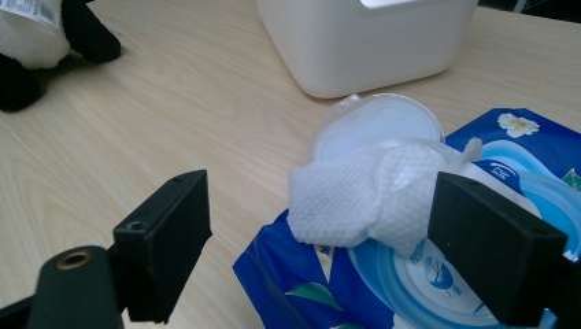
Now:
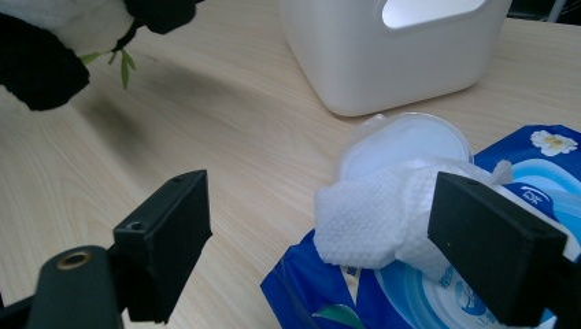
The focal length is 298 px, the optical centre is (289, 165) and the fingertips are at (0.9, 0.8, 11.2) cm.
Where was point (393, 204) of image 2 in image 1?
[367, 183]
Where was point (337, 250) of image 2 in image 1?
[311, 229]
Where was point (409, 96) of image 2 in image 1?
[382, 79]
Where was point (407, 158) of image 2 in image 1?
[381, 138]
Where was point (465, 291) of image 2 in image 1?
[434, 266]
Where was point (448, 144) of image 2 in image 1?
[421, 125]
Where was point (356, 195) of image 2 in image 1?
[331, 175]
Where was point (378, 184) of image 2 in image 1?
[353, 164]
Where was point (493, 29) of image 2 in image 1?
[466, 14]
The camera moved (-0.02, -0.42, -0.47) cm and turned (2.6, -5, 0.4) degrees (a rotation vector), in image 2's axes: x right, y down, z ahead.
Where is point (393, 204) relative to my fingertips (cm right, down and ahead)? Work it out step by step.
Same point in image 1: (367, 183)
Lens distortion: small
Corrected for the turn = (367, 183) rotated by (-2.6, 5, -0.4) degrees = (396, 197)
Parallax in y = 197 - 204 = -7 px, too small to triangulate
Depth by eye: about 15.1 cm
Right of the camera = (x - centre x) * depth / focal length = (393 - 289) * 15.1 / 298 = 5.3 cm
Down from the camera = (y - centre y) * depth / focal length = (204 - 165) * 15.1 / 298 = 2.0 cm
Offset = (right, down, depth) - fingertips = (5.3, 2.0, 15.1) - (0.9, 0.8, 11.2) = (4.4, 1.2, 3.9) cm
Between the fingers? no
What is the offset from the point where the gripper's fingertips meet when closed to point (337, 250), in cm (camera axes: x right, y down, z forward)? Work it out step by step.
Same point in image 1: (311, 229)
Lens distortion: small
Corrected for the turn = (311, 229) rotated by (-2.6, 5, -0.4) degrees = (338, 244)
Parallax in y = 244 - 250 = -6 px, too small to triangulate
Depth by eye: about 14.2 cm
Right of the camera = (x - centre x) * depth / focal length = (337 - 289) * 14.2 / 298 = 2.3 cm
Down from the camera = (y - centre y) * depth / focal length = (250 - 165) * 14.2 / 298 = 4.1 cm
Offset = (right, down, depth) - fingertips = (2.3, 4.1, 14.2) - (0.9, 0.8, 11.2) = (1.4, 3.3, 3.0) cm
Between the fingers? no
